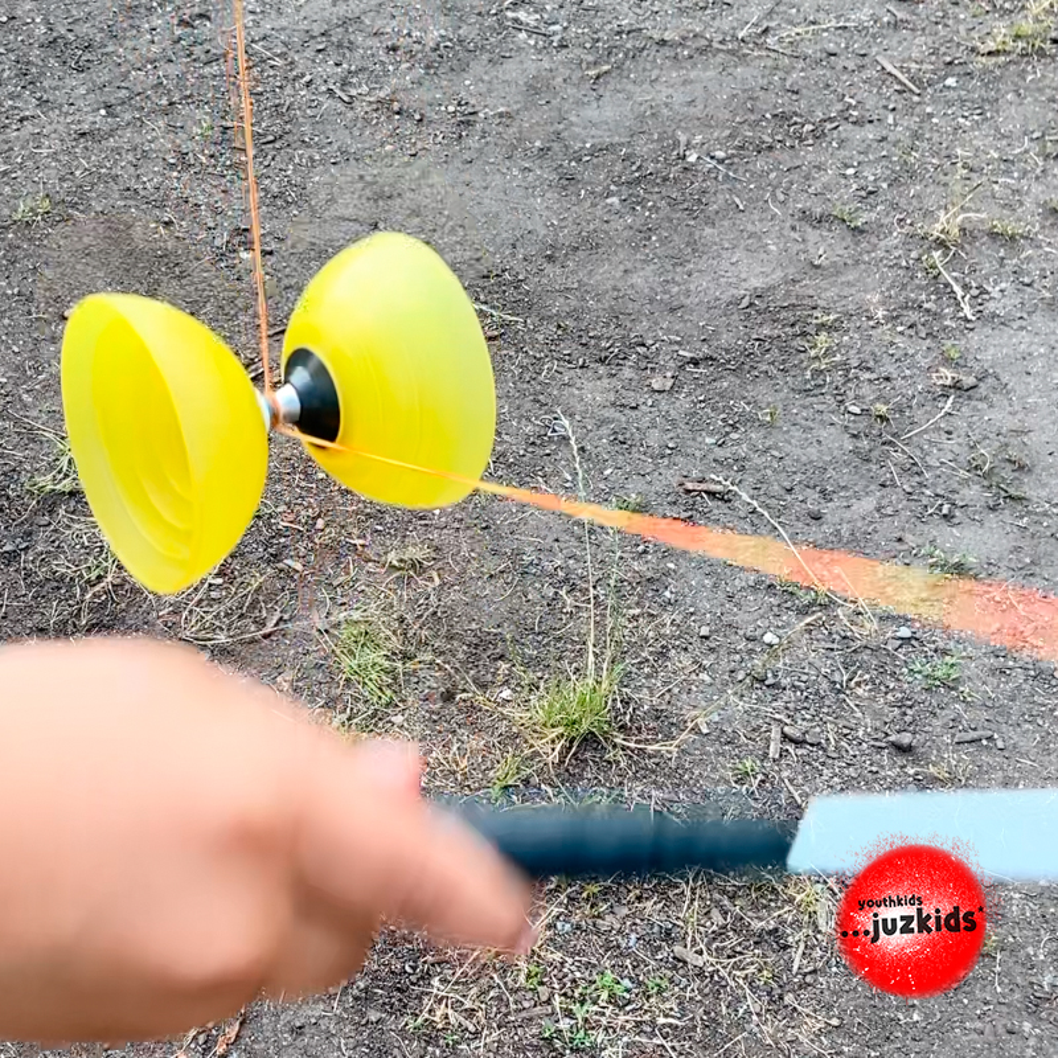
Operator: Tell which is farther away: the yellow diabolo at (x=217, y=419) or point (x=955, y=750).
Robot: Point (x=955, y=750)
Operator: Tell which is farther away: point (x=90, y=597) or the yellow diabolo cup at (x=160, y=437).
Robot: Point (x=90, y=597)
Operator: Tell which is farther away: point (x=702, y=452) or point (x=121, y=829).
Robot: Point (x=702, y=452)
